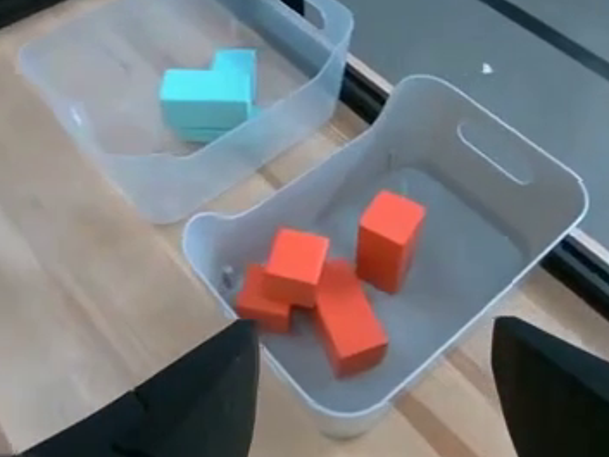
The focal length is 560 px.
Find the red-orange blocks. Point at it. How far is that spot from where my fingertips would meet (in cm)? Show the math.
Where the fingertips would meet: pixel (383, 339), depth ≈ 10.9 cm
Red-orange blocks: pixel (337, 285), depth ≈ 33.3 cm
Ahead = object depth - fingertip depth = 33.3 - 10.9 = 22.4 cm
Right of the fingertips ≈ -0.6 cm
Down from the fingertips ≈ 0.6 cm
Total distance = sqrt(ahead^2 + right^2 + down^2) = sqrt(22.4^2 + (-0.6)^2 + 0.6^2) = 22.4 cm
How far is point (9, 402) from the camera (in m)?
0.326
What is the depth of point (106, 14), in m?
0.456
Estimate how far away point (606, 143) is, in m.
1.638
